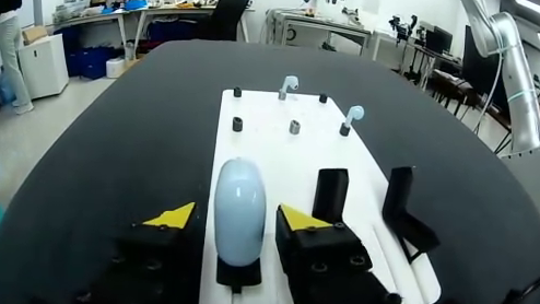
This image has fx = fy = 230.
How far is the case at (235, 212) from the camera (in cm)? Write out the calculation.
Real size ~ 2.2 cm
Edges: (213, 212), (265, 212)
Apparent size = 265 - 213 = 52 px
Depth = focal length * real size / apparent size = 230 * 2.2 / 52 = 9.7 cm
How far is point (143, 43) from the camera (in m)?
2.457
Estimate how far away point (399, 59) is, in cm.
303.4
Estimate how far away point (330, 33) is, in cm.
291.5
